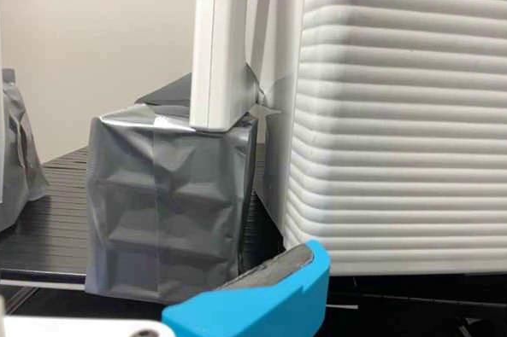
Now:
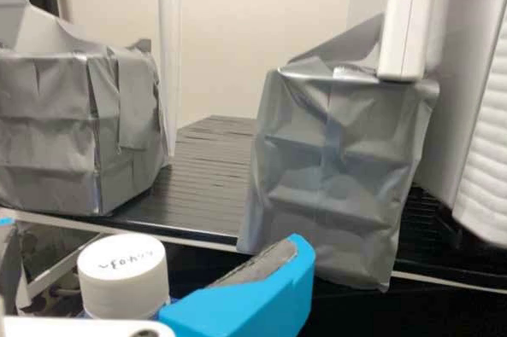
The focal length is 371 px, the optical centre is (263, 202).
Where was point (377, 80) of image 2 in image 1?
[193, 129]
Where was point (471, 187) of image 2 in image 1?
[290, 221]
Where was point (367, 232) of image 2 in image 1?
[207, 266]
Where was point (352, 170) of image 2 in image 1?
[185, 210]
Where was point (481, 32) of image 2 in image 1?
[290, 84]
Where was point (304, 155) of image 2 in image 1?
[138, 198]
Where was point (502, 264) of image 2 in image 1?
[342, 281]
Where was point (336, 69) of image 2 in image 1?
[157, 118]
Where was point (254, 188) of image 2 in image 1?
[95, 231]
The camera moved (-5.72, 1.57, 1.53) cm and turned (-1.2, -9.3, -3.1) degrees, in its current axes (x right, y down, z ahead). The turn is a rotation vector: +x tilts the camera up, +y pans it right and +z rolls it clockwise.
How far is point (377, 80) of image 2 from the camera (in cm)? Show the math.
Match in image 1: (193, 129)
Lens distortion: small
Without the rotation = (193, 129) rotated by (1.2, 9.3, 3.1) degrees = (258, 120)
Disparity in x = 258 - 377 = -119 px
Pixels from centre = 258 - 263 = -5 px
Depth = (focal length * move right - pixels from centre * move ahead) / disparity = (371 * (-5.72) - (-5) * 1.53) / (-119) = (-2122.12 - (-7.65)) / (-119) = -2114.47 / (-119) = 17.8 cm
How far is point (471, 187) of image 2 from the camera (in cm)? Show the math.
Match in image 1: (290, 221)
Lens distortion: small
Without the rotation = (290, 221) rotated by (1.2, 9.3, 3.1) degrees = (351, 217)
Disparity in x = 351 - 471 = -120 px
Pixels from centre = 351 - 263 = 88 px
Depth = (focal length * move right - pixels from centre * move ahead) / disparity = (371 * (-5.72) - 88 * 1.53) / (-120) = (-2122.12 - 134.64) / (-120) = -2256.76 / (-120) = 18.8 cm
